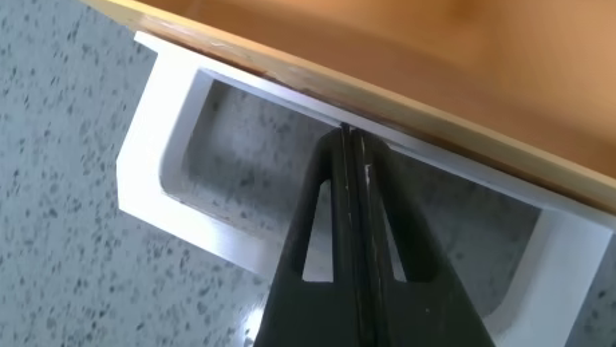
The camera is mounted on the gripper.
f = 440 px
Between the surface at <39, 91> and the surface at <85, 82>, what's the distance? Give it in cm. 2.3
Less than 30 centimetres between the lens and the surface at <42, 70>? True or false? true
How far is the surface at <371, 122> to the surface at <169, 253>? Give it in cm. 10.8
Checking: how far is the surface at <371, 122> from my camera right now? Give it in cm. 12.4
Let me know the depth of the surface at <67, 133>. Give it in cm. 19.3
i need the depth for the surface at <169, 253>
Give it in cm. 18.3
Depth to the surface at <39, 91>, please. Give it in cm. 19.6
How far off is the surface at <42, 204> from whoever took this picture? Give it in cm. 19.4
